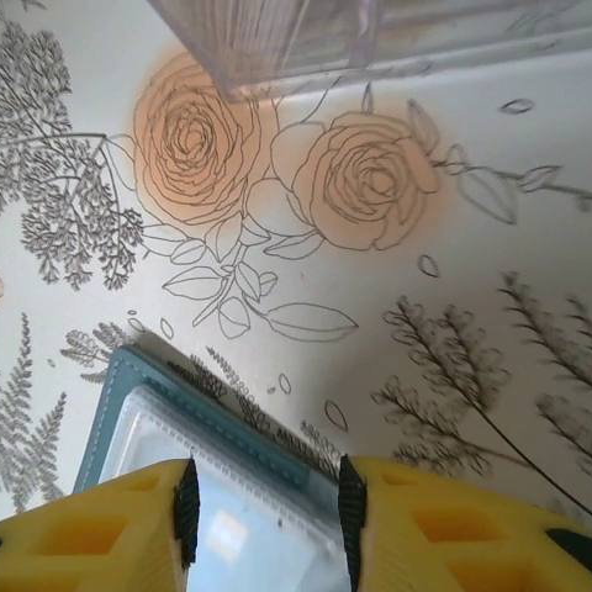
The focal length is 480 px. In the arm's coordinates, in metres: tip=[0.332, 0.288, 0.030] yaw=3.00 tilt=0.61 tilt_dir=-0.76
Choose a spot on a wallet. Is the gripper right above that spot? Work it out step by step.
Wallet: at (236, 495)
Spot straight below the gripper: (305, 448)
Error right in the image ≈ -0.014 m
Error up in the image ≈ -0.010 m
Image right, in the arm's axes = (cos(yaw), sin(yaw)) = (cos(3.00), sin(3.00)) = (-0.990, 0.141)
Image up, in the arm's axes = (-sin(yaw), cos(yaw)) = (-0.141, -0.990)
Move = error right × image right + error up × image up = -0.014 × (-0.990, 0.141) + (-0.010) × (-0.141, -0.990) = (0.015, 0.008) m
Goal = tip + move = (0.332, 0.288) + (0.015, 0.008) = (0.347, 0.296) m
Distance to move = √(0.015² + 0.008²) = 0.017 m
Lined up (within 0.02 m)? 0.017 < 0.02, so yes
